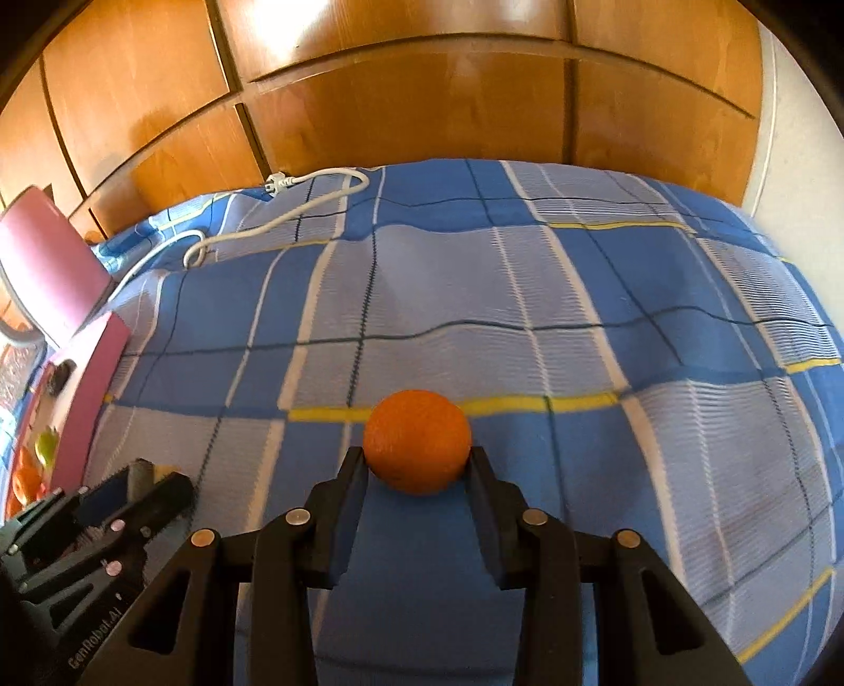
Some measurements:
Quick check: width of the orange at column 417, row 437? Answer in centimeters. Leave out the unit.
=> 3.8
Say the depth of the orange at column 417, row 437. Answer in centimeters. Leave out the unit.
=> 10.9
